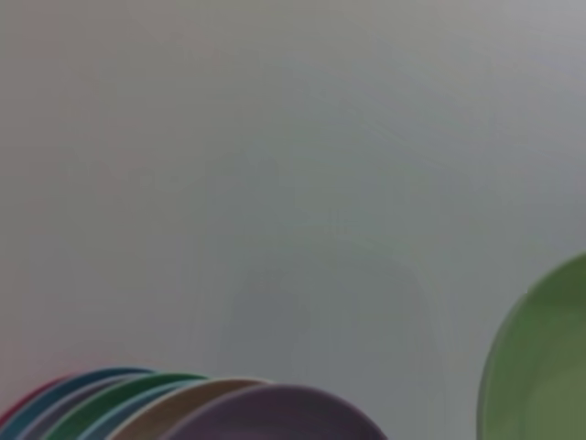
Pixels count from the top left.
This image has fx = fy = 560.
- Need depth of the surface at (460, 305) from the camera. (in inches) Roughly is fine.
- 20 inches
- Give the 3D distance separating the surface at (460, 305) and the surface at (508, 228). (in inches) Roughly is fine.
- 4 inches
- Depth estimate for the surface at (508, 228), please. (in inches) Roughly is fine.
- 21 inches
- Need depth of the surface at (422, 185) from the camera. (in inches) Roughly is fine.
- 21 inches
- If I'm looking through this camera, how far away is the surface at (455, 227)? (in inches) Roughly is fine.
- 21 inches
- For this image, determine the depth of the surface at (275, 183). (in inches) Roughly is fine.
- 19 inches
